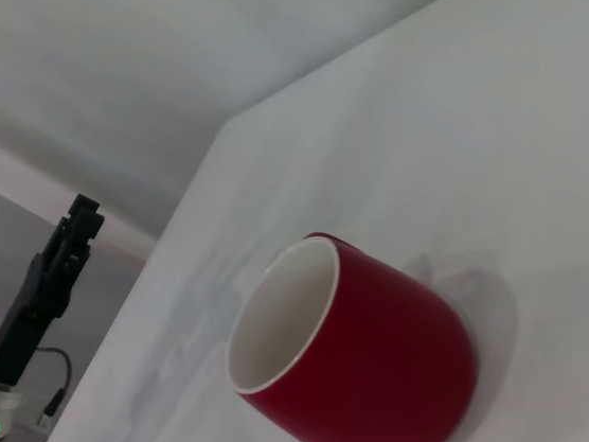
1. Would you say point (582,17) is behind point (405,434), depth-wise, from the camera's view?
yes
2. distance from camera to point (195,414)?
Somewhere near 50.1cm.
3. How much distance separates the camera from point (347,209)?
Somewhere near 47.4cm.
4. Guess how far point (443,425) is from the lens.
The camera is 27.6cm from point (443,425).
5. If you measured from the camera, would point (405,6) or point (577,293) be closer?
Looks like point (577,293).
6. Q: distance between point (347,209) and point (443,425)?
The distance is about 22.2cm.
